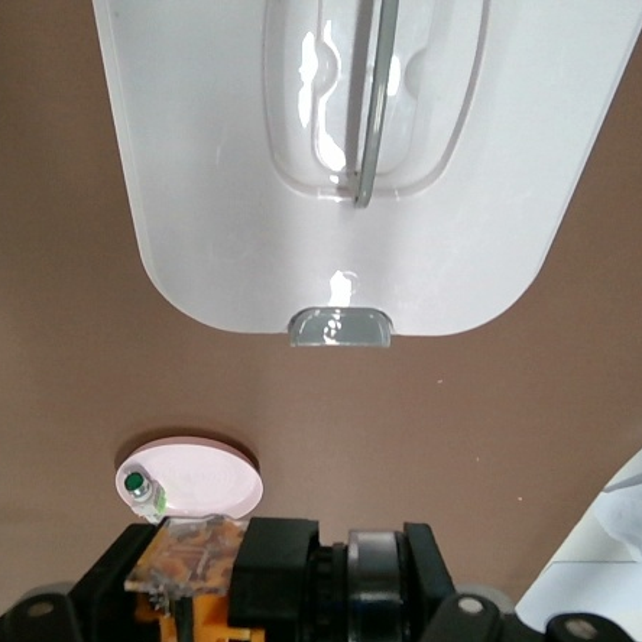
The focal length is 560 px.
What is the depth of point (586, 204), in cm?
47.3
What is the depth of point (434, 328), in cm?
35.8
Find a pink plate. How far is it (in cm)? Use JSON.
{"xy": [200, 479], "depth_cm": 71.1}
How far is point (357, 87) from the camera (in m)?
0.26
